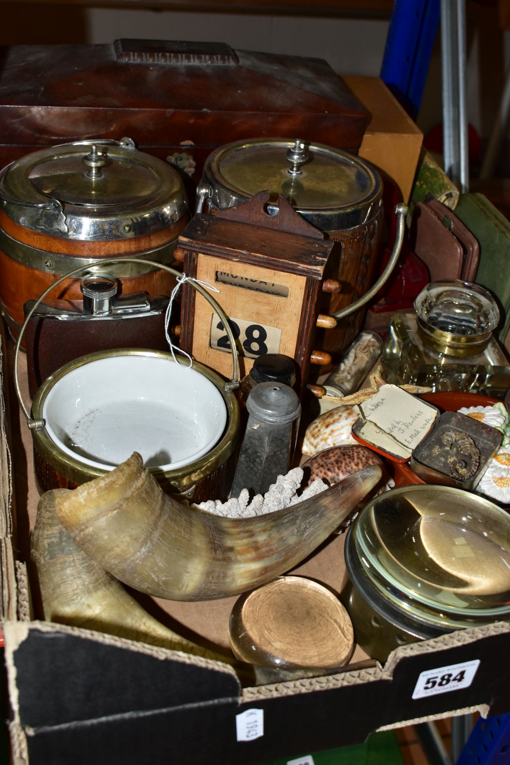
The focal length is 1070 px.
camera depth of the white ceramic liner bowl: 787 millimeters
farther item, point <114, 157> vs the piece of coral: point <114, 157>
the wooden perpetual calendar z distance from camera: 775 millimeters
the oak biscuit barrel located at <315, 199> camera depth: 822 millimeters
the white ceramic liner bowl located at <135, 413> → the piece of coral located at <267, 501> length: 127 millimeters
depth of point <438, 367>: 840 millimeters
point <181, 432> depth estimate: 776 millimeters
